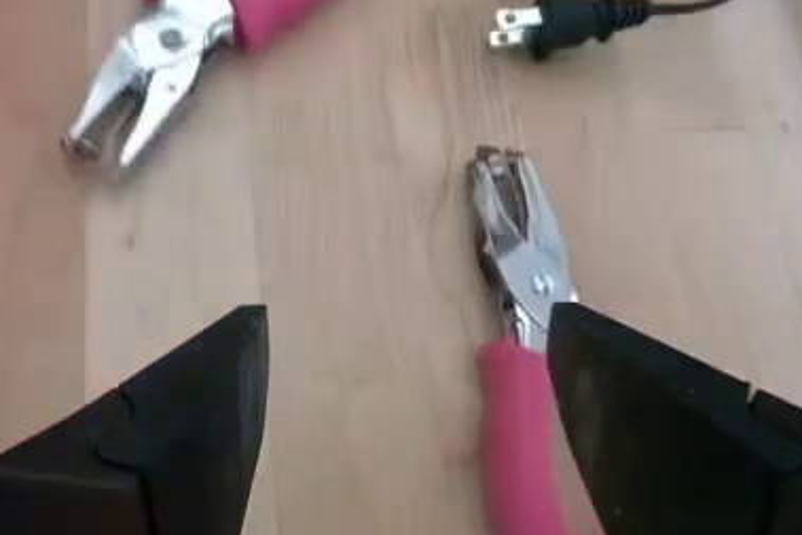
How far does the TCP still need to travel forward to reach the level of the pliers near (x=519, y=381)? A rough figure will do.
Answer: approximately 0.06 metres
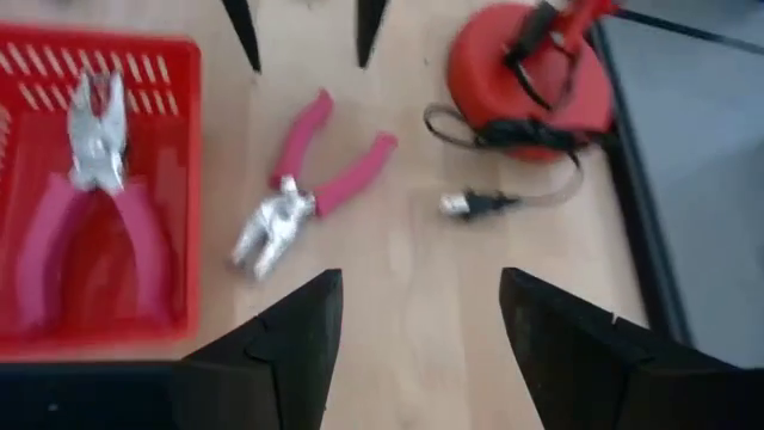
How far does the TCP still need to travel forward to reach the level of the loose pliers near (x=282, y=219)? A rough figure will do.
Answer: approximately 0.11 metres
